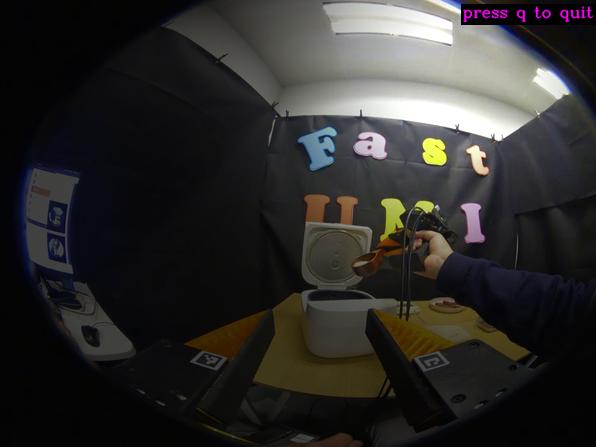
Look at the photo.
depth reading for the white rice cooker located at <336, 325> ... 0.366 m.
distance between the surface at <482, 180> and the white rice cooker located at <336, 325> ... 1.336 m.
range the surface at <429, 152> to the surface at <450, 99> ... 1.300 m.
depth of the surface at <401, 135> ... 1.094 m.
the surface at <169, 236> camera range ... 0.698 m.
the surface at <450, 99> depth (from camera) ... 1.251 m.
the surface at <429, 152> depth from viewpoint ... 1.028 m.
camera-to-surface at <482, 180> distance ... 0.837 m.
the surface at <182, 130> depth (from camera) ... 0.671 m.
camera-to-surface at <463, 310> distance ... 0.575 m.
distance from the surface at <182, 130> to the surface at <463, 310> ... 1.559 m.
